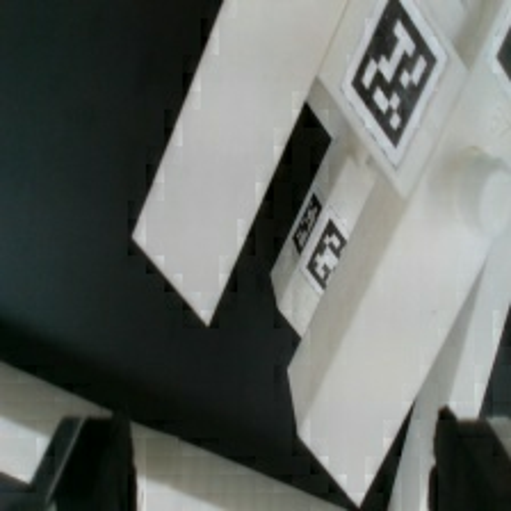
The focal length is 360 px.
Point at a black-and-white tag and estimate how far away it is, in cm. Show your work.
Location: (395, 67)
Endpoints: (352, 59), (431, 96)
Size in pixels = √((431 − 352)² + (96 − 59)²) = 87 px
Actual size ≈ 2.7 cm
Distance = focal length × actual size / size in pixels = 360 × 2.7 / 87 = 11.2 cm
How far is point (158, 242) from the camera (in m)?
0.119
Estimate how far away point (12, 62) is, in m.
0.204
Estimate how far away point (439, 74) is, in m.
0.118
